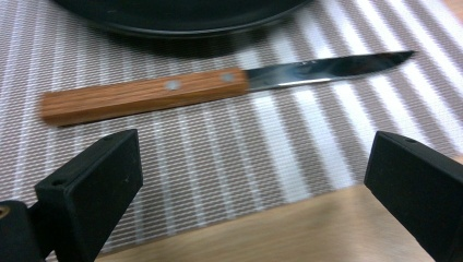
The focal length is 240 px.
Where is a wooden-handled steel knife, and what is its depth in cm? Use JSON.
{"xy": [91, 104], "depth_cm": 11.0}
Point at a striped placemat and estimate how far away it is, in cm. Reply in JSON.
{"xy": [245, 154], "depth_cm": 11.3}
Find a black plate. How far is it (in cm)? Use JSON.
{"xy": [180, 19], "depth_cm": 13.1}
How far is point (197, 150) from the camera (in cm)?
11.4
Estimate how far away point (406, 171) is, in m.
0.071
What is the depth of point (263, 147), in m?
0.115
